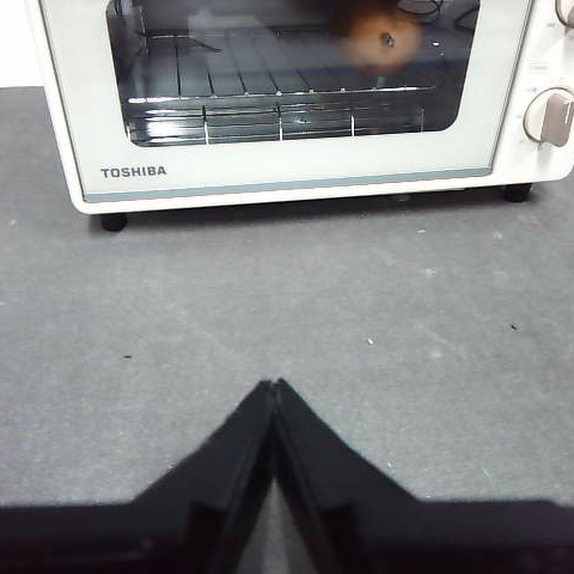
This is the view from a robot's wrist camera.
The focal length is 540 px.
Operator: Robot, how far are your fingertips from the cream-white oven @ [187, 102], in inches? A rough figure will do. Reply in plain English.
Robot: roughly 10 inches
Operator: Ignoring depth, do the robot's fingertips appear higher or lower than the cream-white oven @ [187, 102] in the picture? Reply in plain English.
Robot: In the picture, the robot's fingertips appear lower than the cream-white oven @ [187, 102].
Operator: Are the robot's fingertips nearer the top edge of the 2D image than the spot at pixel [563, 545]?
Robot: yes
